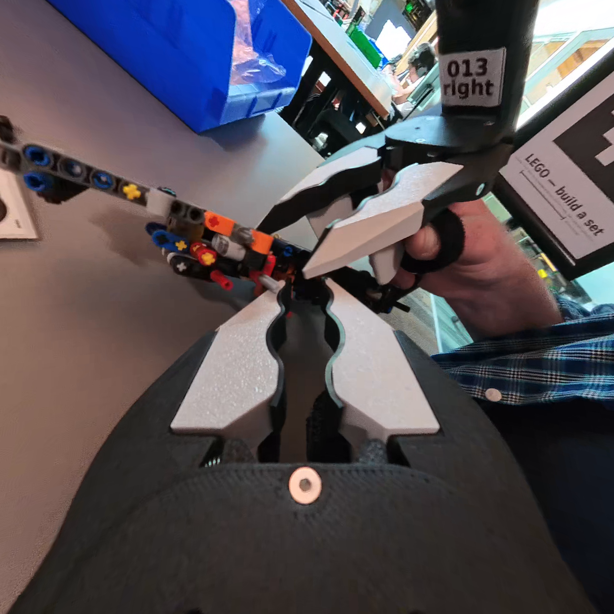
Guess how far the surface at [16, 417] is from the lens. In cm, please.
10.1 cm
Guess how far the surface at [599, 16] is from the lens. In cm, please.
283.0 cm
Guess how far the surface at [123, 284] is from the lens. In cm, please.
14.9 cm
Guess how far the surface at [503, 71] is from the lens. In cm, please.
14.2 cm
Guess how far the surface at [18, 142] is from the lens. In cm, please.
15.1 cm
